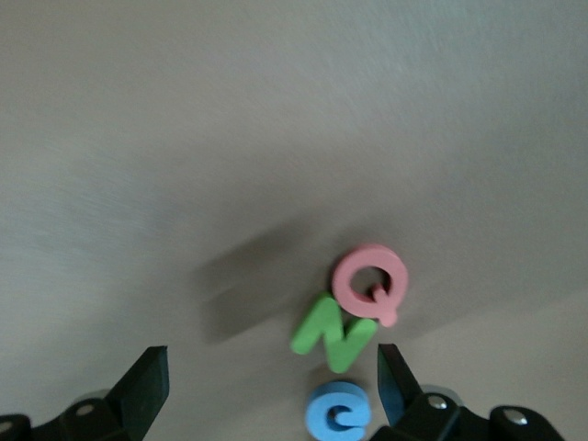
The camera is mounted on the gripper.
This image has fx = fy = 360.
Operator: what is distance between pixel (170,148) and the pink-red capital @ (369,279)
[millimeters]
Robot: Around 106 millimeters.
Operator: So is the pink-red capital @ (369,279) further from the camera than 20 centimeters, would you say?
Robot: No.
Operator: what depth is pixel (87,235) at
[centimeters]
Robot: It's roughly 15.8 centimeters from the lens.
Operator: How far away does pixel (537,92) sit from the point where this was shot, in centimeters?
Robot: I'd say 14.2 centimeters.
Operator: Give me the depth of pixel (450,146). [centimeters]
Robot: It's about 14.8 centimeters away.
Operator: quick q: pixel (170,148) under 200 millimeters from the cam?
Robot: Yes.
